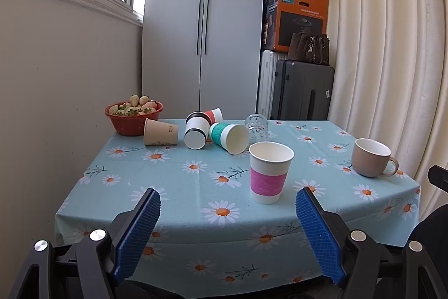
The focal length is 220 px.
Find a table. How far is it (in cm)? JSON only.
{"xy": [193, 217], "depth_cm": 32.4}
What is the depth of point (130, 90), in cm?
155.1
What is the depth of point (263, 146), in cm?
38.0
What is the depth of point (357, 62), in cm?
118.0
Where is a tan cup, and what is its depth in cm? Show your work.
Location: (160, 132)
Edge pixels: (143, 132), (178, 132)
Apparent span = 178 - 143 = 35 px
True span ≈ 8.8 cm
Distance from the camera = focal length · true span / apparent span = 220 · 8.8 / 35 = 55.3 cm
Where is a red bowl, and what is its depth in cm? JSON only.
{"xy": [133, 118], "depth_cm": 55.2}
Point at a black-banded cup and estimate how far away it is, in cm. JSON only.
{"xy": [196, 130], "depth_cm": 53.3}
